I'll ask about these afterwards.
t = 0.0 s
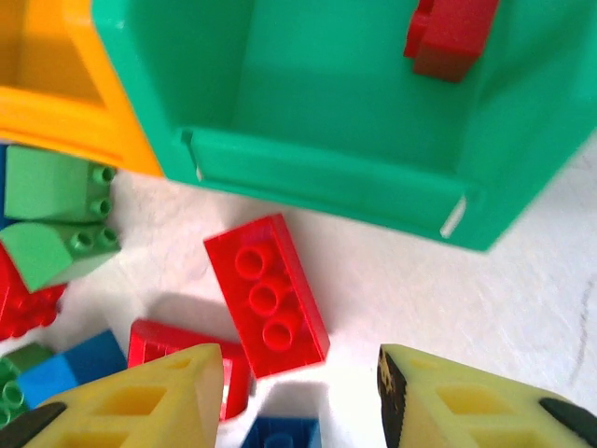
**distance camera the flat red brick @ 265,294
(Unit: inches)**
6.1

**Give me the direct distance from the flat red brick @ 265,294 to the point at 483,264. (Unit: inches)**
3.6

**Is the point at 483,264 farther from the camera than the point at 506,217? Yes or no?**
Yes

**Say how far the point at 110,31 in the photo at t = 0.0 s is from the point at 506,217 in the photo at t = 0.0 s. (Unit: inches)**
4.7

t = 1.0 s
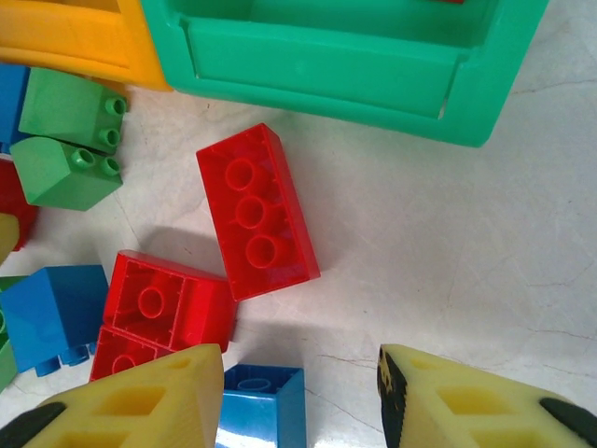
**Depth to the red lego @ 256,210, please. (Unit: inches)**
5.8

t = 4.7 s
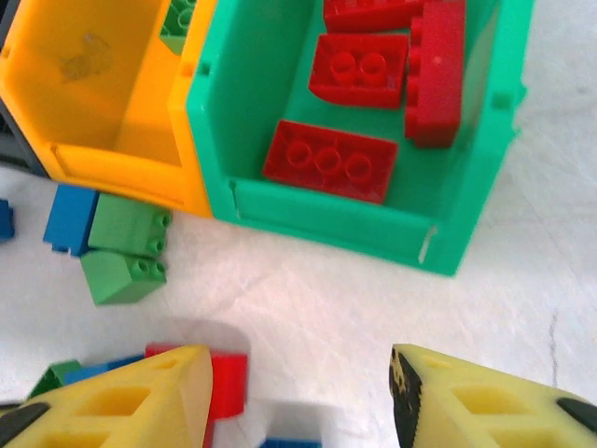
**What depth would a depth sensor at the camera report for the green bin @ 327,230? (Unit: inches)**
6.7

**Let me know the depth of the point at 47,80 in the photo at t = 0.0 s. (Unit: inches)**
7.3

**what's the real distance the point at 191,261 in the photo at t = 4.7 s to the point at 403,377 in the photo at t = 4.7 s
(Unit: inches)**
6.8

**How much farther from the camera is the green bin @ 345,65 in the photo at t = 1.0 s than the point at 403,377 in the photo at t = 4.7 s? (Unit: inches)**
1.3

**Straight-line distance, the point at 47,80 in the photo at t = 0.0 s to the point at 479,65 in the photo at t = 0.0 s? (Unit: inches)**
8.0

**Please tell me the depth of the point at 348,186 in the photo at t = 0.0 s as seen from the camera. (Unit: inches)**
4.7

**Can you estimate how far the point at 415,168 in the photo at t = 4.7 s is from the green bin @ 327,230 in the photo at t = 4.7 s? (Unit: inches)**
2.6

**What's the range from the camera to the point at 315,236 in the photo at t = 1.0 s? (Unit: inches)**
6.2

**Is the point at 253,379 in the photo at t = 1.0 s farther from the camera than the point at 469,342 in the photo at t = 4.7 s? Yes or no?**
No

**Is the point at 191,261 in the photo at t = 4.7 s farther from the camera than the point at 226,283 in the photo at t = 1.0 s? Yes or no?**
Yes

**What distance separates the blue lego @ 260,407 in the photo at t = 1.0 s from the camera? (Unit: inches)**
4.9

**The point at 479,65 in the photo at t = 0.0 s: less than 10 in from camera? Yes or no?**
Yes

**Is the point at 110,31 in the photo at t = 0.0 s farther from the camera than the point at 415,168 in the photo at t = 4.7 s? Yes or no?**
No

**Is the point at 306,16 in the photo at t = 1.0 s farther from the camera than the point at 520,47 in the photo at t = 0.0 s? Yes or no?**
Yes

